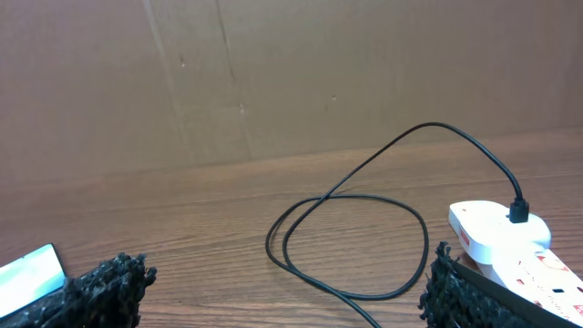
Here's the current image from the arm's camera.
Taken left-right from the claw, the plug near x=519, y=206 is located 8 in right.
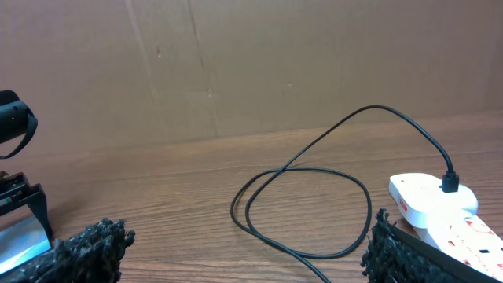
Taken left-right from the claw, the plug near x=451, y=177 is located 8 in right.
